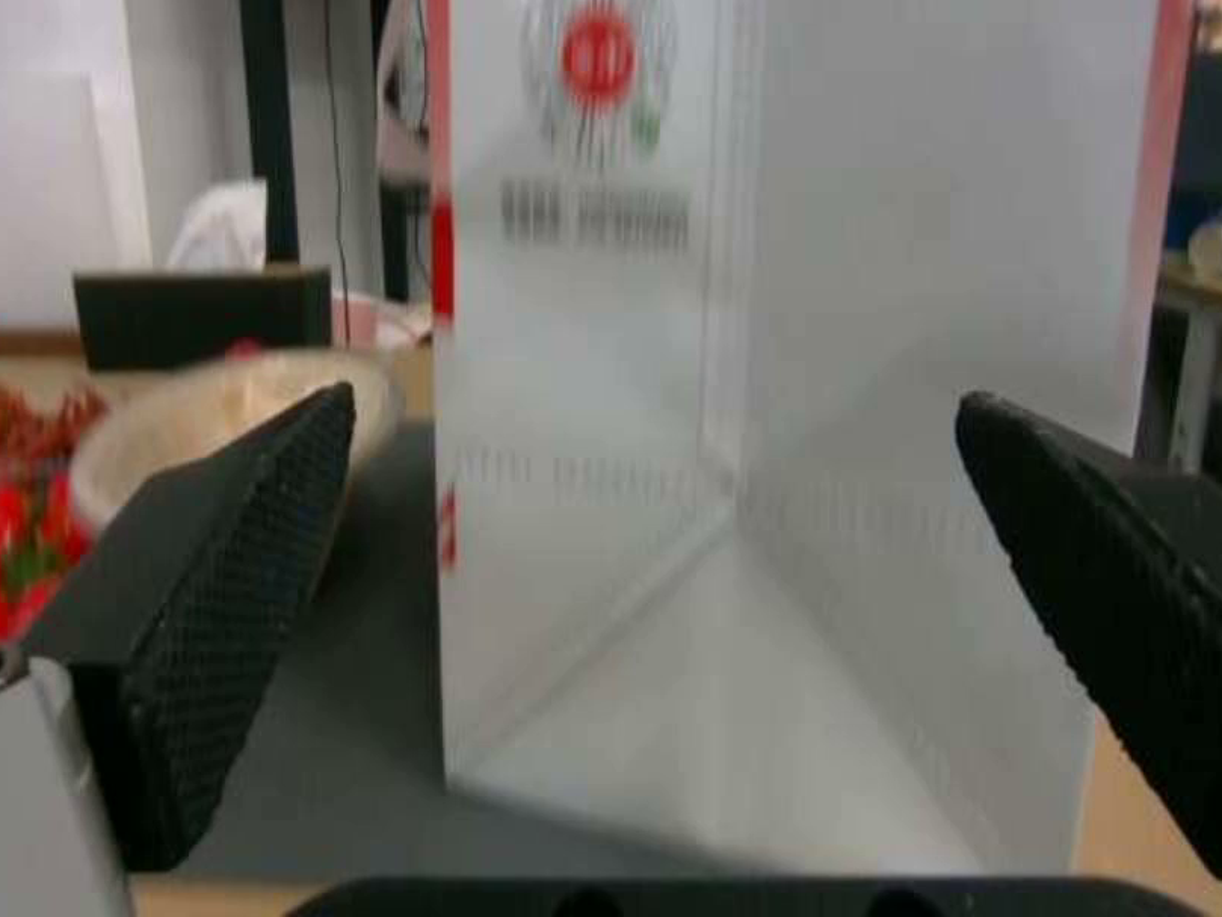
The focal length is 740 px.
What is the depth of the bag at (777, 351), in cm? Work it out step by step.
Actual span: about 19.1 cm
Edge pixels: (437, 351), (1144, 351)
Span in the image = 1144 - 437 = 707 px
Depth = focal length * actual span / span in the image = 740 * 19.1 / 707 = 20.0 cm
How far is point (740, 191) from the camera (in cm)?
20.5
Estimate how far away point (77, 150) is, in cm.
77.8
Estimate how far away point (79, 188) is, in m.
0.79
